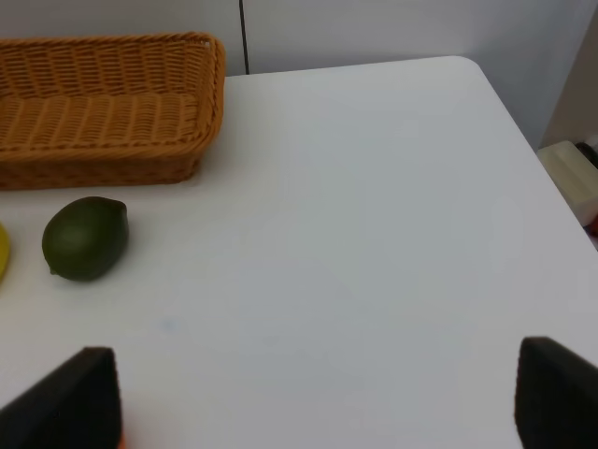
How far am I from the fruit seen at column 86, row 236, measured at the fingertips? Reply in plain English.
=> It's 36.7 cm.
